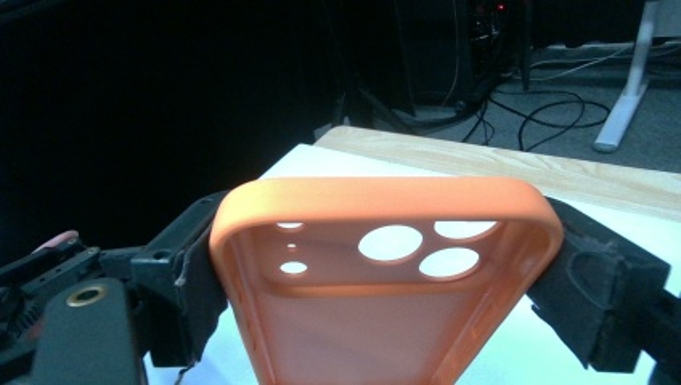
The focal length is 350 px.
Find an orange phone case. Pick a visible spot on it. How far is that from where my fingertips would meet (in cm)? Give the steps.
Where the fingertips would meet: pixel (367, 212), depth ≈ 11.2 cm
Orange phone case: pixel (375, 292), depth ≈ 8.8 cm
Ahead = object depth - fingertip depth = 8.8 - 11.2 = -2.4 cm
Right of the fingertips ≈ 0.0 cm
Down from the fingertips ≈ 1.9 cm
Total distance = sqrt(ahead^2 + right^2 + down^2) = sqrt((-2.4)^2 + 0.0^2 + 1.9^2) = 3.1 cm
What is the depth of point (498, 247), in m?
0.081
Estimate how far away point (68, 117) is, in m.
0.788
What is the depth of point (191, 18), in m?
1.005
